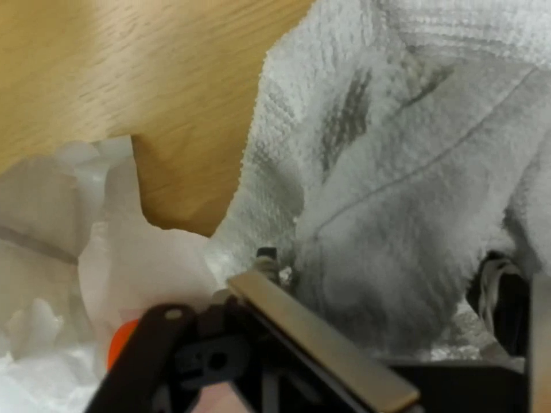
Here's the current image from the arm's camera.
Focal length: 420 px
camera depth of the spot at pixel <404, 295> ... 12 cm
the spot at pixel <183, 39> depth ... 20 cm
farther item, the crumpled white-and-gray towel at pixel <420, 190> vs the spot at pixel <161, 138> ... the spot at pixel <161, 138>
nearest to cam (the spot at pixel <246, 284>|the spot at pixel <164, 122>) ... the spot at pixel <246, 284>
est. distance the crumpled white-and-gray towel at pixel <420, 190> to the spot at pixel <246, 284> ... 6 cm
